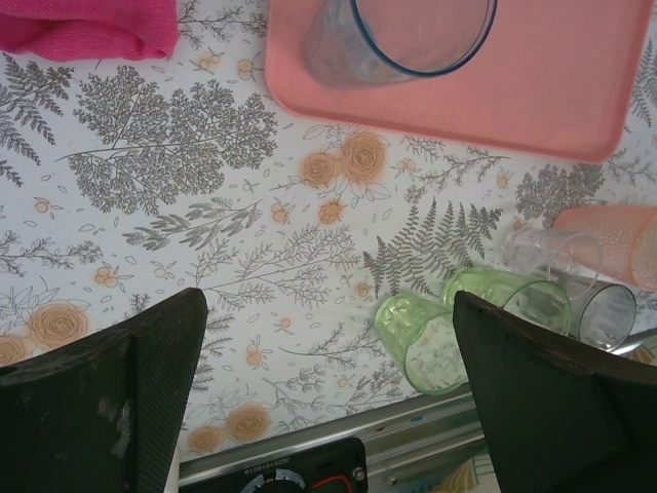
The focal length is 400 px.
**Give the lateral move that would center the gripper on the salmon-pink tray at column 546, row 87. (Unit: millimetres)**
Right: 214 millimetres

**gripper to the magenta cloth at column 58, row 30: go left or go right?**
Left

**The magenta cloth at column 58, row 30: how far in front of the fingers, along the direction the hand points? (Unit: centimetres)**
Roughly 18.4 centimetres

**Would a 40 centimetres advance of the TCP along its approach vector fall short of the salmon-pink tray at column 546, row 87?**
No

